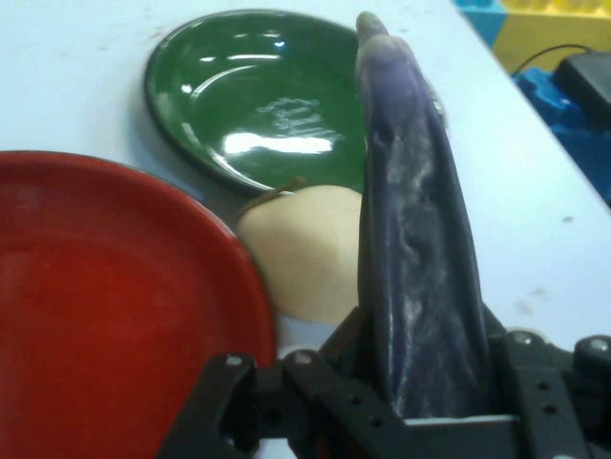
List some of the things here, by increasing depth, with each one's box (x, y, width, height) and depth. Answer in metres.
red plate: [0, 152, 274, 307], 0.317 m
green plate: [145, 11, 220, 181], 0.453 m
blue plastic block: [516, 68, 95, 136], 0.980 m
yellow plastic block: [493, 0, 118, 73], 1.325 m

